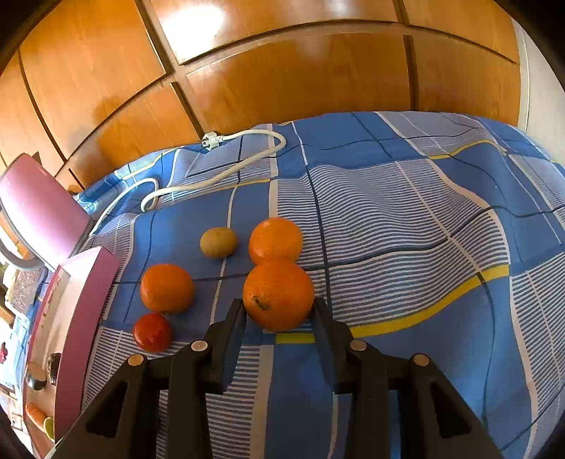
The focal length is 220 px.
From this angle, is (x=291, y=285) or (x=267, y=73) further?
(x=267, y=73)

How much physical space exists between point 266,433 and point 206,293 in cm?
10.4

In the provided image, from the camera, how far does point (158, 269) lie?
130mm

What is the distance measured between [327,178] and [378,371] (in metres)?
0.17

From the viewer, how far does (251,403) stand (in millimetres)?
94

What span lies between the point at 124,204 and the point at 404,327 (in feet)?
1.35

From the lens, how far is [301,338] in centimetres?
11.4

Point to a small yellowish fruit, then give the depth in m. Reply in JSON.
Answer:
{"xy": [218, 242], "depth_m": 0.159}

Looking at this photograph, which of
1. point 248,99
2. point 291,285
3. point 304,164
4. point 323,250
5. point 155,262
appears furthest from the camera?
point 248,99

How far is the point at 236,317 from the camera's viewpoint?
9.9 cm

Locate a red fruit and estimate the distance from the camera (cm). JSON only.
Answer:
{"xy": [153, 332], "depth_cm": 11.8}

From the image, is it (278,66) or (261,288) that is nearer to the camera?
(261,288)

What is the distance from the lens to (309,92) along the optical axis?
0.28 m

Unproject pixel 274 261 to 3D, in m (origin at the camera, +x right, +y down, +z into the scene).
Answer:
(-0.002, 0.008, 0.114)

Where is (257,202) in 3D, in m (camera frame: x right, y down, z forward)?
(-0.019, -0.040, 0.198)

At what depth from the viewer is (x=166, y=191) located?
0.680 ft

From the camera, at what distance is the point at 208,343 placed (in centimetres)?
7.8

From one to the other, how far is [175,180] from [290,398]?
31.0 cm

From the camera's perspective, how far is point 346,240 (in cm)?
14.6

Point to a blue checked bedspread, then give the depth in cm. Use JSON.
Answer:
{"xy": [406, 230], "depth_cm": 13.7}
